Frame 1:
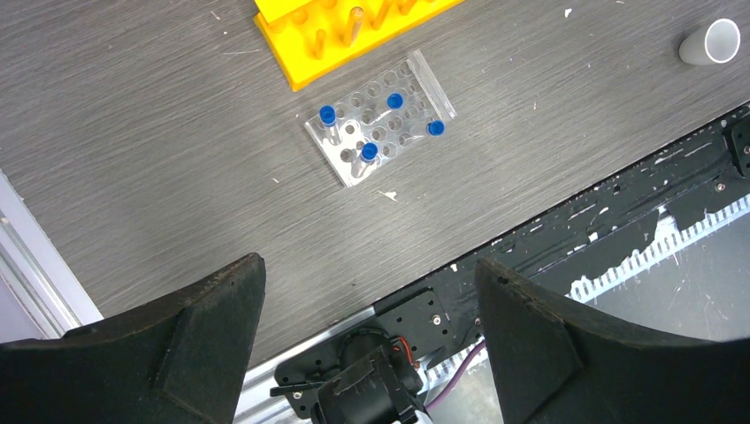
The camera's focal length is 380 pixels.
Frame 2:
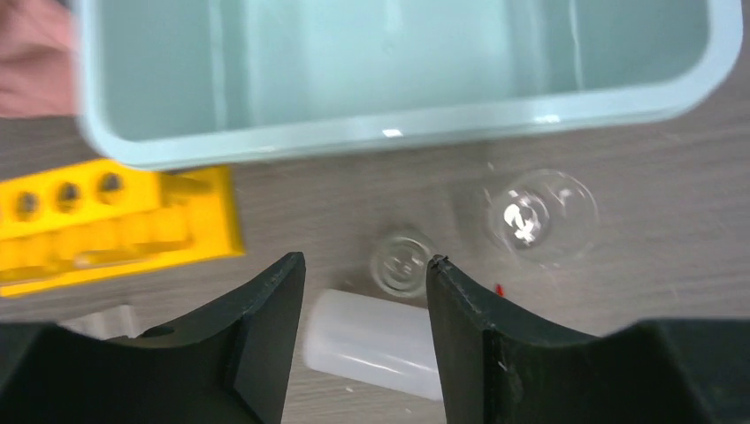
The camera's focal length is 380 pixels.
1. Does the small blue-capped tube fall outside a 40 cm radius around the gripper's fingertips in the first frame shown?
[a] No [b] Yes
a
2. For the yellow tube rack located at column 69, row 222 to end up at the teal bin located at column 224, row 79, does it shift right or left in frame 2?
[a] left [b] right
b
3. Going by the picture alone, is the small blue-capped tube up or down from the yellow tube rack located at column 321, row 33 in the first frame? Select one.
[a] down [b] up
a
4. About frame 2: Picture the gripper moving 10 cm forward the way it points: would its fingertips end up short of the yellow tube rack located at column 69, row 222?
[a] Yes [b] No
b
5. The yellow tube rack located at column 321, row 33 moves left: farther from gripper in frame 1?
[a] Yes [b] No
a
